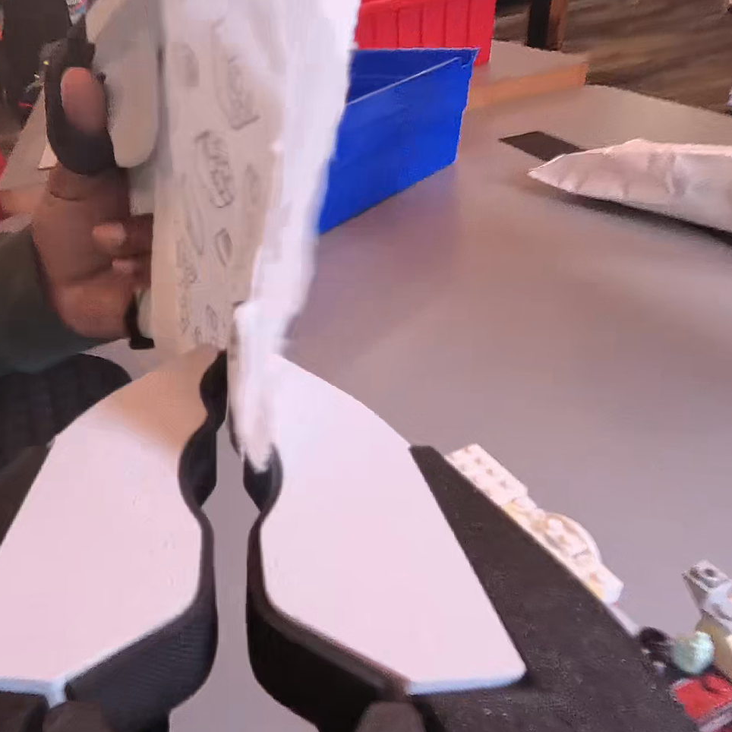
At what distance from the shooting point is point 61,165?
246mm

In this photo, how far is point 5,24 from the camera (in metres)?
2.770

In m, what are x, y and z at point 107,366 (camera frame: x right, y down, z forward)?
(-0.167, 0.000, 0.366)

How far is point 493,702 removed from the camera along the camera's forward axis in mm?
65

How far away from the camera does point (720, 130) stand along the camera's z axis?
67.1 cm

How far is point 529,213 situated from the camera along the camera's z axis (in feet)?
1.808

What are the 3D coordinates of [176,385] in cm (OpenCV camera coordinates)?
(-3.5, 0.3, 10.6)

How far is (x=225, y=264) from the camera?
9.8 centimetres

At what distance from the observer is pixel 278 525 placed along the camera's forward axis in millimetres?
81

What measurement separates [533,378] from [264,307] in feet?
0.983

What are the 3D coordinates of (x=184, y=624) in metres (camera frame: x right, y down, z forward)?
(-0.021, 0.029, 0.066)

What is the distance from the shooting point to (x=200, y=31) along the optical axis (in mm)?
87

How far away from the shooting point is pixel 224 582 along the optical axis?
255 millimetres
